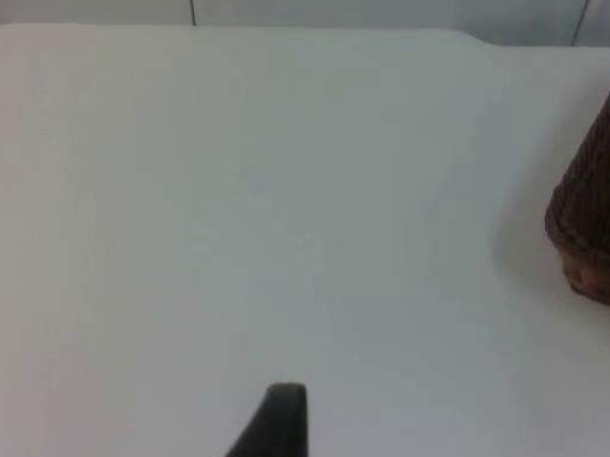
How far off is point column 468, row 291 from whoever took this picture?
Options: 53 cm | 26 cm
53 cm
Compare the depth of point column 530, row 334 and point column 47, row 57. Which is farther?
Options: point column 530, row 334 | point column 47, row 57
point column 47, row 57
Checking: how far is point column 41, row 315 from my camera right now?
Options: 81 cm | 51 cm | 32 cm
51 cm
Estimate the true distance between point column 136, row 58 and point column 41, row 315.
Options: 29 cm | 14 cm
29 cm
